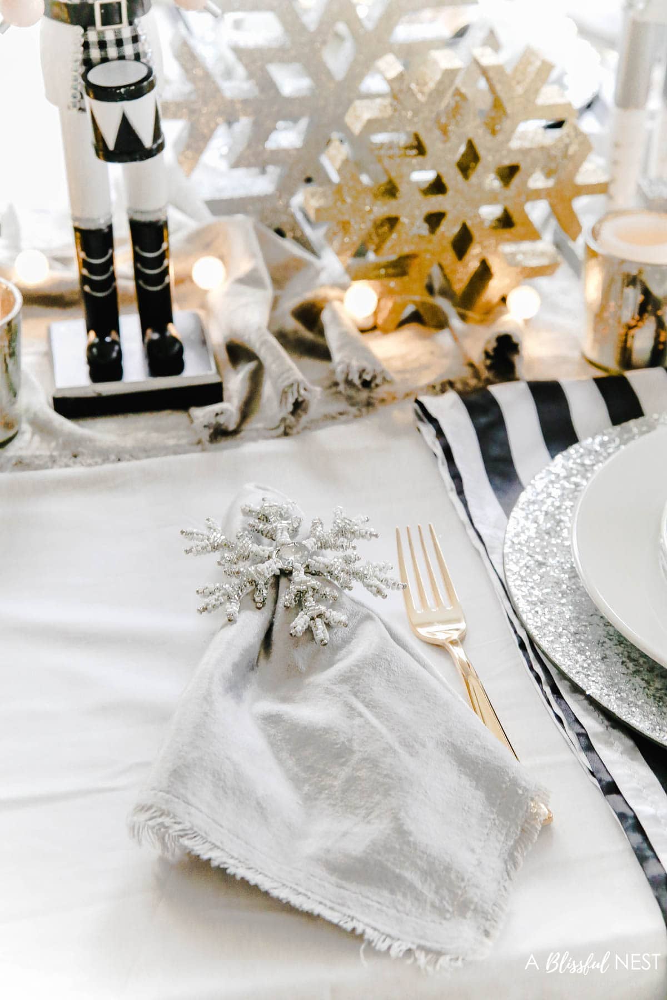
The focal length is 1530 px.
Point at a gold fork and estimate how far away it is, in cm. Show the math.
Pixel: (447, 629)
Edges: (399, 530), (543, 824)
Apparent span = sqrt((543 - 399)^2 + (824 - 530)^2) = 327 px
True span: about 16.2 cm
Distance = focal length * true span / apparent span = 1530 * 16.2 / 327 = 75.8 cm
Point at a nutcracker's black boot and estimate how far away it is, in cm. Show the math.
Pixel: (156, 295)
Edges: (146, 223), (166, 373)
Apparent span = sqrt((166 - 146)^2 + (373 - 223)^2) = 151 px
True span: about 9.3 cm
Distance = focal length * true span / apparent span = 1530 * 9.3 / 151 = 94.2 cm
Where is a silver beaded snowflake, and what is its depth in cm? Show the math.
Pixel: (291, 559)
Edges: (187, 553), (401, 583)
Apparent span = sqrt((401 - 187)^2 + (583 - 553)^2) = 216 px
True span: about 10.5 cm
Distance = focal length * true span / apparent span = 1530 * 10.5 / 216 = 74.4 cm
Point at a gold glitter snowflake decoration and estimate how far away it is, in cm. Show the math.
Pixel: (456, 182)
Edges: (351, 275), (555, 89)
Apparent span = sqrt((555 - 351)^2 + (275 - 89)^2) = 276 px
True span: about 18.1 cm
Distance = focal length * true span / apparent span = 1530 * 18.1 / 276 = 100.3 cm
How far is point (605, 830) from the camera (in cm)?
66.8
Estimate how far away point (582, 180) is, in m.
1.032
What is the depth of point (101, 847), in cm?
65.8
